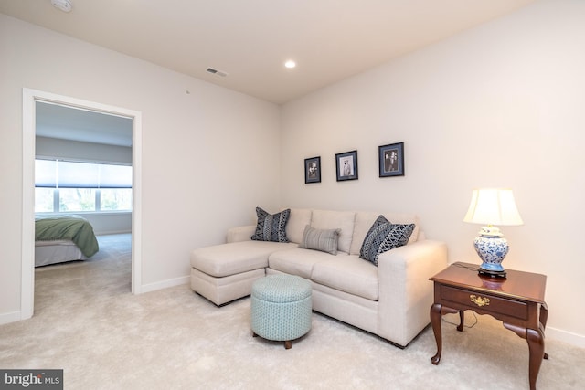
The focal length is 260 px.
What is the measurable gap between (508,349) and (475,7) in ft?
8.85

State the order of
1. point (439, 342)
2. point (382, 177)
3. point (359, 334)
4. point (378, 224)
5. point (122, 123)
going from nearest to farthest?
point (439, 342) → point (359, 334) → point (378, 224) → point (382, 177) → point (122, 123)

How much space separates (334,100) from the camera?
367 cm

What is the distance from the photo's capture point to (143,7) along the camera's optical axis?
221 cm

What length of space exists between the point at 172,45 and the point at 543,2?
3342 mm

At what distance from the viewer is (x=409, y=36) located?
2.57 meters

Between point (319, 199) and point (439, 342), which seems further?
point (319, 199)

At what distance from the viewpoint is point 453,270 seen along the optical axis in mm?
1953

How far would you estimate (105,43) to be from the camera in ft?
9.00

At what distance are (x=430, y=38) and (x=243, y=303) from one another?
332 centimetres

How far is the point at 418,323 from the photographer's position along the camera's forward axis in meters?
2.04

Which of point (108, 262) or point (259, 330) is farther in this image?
point (108, 262)

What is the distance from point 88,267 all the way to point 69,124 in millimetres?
3131

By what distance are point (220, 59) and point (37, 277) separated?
3.93 meters

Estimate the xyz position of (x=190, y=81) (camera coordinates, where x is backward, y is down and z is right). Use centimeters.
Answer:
(-349, -151, -136)

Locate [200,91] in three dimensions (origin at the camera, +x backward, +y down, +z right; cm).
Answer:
(-358, -141, -125)

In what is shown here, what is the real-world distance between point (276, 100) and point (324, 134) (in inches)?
44.6

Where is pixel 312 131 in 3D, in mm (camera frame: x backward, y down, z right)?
(-3990, -973, 299)

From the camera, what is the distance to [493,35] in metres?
2.34

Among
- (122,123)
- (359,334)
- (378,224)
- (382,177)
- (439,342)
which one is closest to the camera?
(439,342)

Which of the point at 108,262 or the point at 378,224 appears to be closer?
the point at 378,224

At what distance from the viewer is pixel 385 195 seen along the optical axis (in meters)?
3.13

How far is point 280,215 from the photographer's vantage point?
3.67 meters
